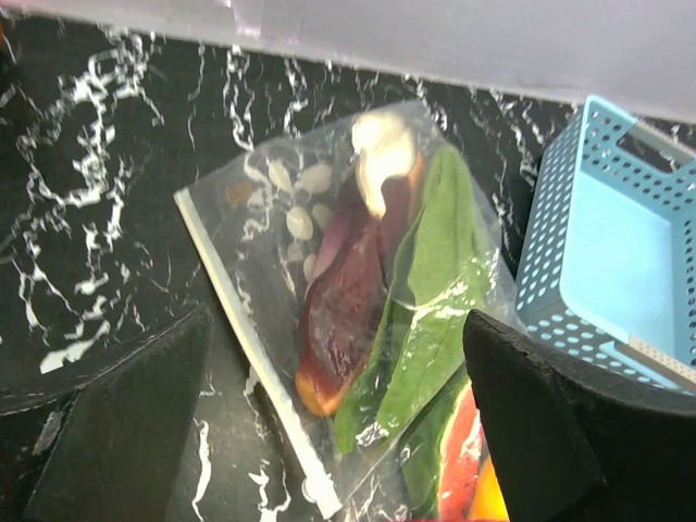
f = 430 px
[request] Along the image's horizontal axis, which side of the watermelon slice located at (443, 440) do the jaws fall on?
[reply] Left.
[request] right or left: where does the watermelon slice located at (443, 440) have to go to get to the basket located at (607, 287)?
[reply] Right.
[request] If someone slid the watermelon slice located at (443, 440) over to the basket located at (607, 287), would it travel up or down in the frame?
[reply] Up.
